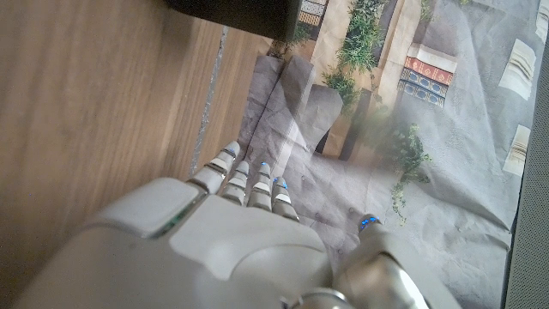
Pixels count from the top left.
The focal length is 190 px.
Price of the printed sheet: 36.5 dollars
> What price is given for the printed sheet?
36.5 dollars
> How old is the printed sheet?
The photo can't show its age.
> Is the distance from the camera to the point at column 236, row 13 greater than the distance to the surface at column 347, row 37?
nope
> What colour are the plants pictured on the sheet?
Green.
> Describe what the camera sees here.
A pale robotic hand with metallic fingers reaches over a wrinkled printed sheet. The sheet shows green plants and patterned panels, and a brown wood-grain surface lies to the left.
